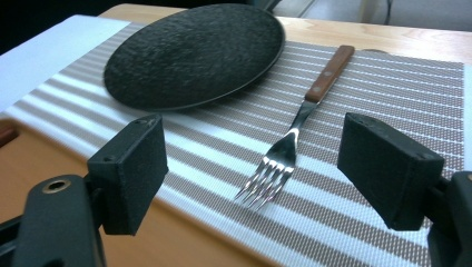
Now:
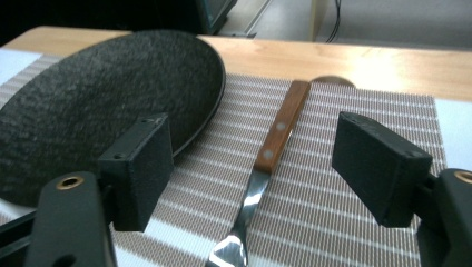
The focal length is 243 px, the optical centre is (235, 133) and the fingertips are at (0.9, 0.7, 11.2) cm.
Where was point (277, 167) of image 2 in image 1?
[321, 103]
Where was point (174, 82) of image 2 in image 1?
[241, 43]
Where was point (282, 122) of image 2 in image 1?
[329, 71]
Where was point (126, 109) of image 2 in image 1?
[203, 60]
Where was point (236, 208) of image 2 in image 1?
[288, 126]
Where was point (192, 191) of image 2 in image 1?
[252, 114]
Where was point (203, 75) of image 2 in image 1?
[266, 37]
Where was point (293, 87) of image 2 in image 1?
[340, 49]
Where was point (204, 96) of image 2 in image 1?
[267, 51]
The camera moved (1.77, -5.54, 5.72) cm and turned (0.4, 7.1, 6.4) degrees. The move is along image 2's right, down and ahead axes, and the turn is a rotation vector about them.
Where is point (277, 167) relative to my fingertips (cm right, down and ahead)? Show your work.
Same point in image 1: (321, 103)
Lens distortion: small
Without the rotation = (321, 103) rotated by (-0.4, -7.1, -6.4) degrees = (285, 98)
Parallax in y = 98 - 167 = -69 px
Pixels from centre = 98 - 133 = -35 px
Depth = (focal length * move down - pixels from centre * move ahead) / parallax = (243 * (-5.54) - (-35) * 5.72) / (-69) = (-1346.22 - (-200.2)) / (-69) = -1146.02 / (-69) = 16.6 cm
Right of the camera = (x - centre x) * depth / focal length = (277 - 235) * 16.6 / 243 = 2.9 cm
Down from the camera = (y - centre y) * depth / focal length = (167 - 133) * 16.6 / 243 = 2.3 cm
From the fingertips = (right, down, depth) - fingertips = (2.9, 2.3, 16.6) - (0.9, 0.7, 11.2) = (2.0, 1.6, 5.4) cm
Between the fingers? no
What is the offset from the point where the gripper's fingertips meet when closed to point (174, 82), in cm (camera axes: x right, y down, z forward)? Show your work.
Same point in image 1: (241, 43)
Lens distortion: small
Without the rotation = (241, 43) rotated by (-0.4, -7.1, -6.4) degrees = (201, 46)
Parallax in y = 46 - 82 = -36 px
Pixels from centre = 46 - 133 = -87 px
Depth = (focal length * move down - pixels from centre * move ahead) / parallax = (243 * (-5.54) - (-87) * 5.72) / (-36) = (-1346.22 - (-497.64)) / (-36) = -848.58 / (-36) = 23.6 cm
Right of the camera = (x - centre x) * depth / focal length = (174 - 235) * 23.6 / 243 = -5.9 cm
Down from the camera = (y - centre y) * depth / focal length = (82 - 133) * 23.6 / 243 = -5.0 cm
From the fingertips = (right, down, depth) - fingertips = (-5.9, -5.0, 23.6) - (0.9, 0.7, 11.2) = (-6.8, -5.7, 12.4) cm
Between the fingers? no
